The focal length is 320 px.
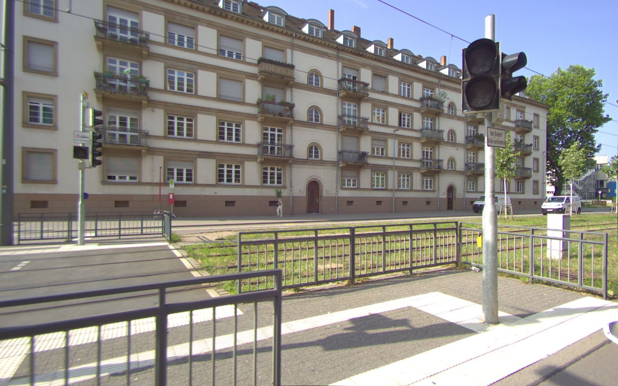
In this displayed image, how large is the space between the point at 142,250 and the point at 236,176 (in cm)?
2233

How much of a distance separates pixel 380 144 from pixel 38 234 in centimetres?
2766

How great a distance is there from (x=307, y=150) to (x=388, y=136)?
9.72 metres

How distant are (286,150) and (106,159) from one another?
1300 centimetres

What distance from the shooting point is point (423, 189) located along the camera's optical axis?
3541 centimetres

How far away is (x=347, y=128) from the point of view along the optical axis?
3009 centimetres

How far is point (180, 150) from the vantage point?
2285cm

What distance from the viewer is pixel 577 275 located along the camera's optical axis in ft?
16.2

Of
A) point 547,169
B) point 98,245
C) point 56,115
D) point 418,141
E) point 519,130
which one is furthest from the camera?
point 547,169

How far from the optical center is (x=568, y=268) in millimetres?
6296

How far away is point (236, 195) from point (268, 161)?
3.81 m

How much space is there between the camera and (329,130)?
2916 centimetres

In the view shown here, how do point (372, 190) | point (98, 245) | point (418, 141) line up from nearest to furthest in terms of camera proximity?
point (98, 245) < point (372, 190) < point (418, 141)

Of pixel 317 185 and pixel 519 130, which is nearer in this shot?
pixel 317 185

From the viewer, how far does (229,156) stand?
24.6m

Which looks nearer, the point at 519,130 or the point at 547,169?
the point at 519,130

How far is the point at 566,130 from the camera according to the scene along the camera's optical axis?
49995mm

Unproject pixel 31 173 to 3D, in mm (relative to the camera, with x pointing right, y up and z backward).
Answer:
(-16761, 1259, -18961)

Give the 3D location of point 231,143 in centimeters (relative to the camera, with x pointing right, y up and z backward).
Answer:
(-622, 384, -2469)

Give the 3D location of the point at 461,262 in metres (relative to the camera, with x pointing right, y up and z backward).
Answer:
(3.24, -1.39, -6.86)

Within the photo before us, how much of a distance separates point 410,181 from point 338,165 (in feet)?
31.4

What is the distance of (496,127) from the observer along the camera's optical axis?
388cm
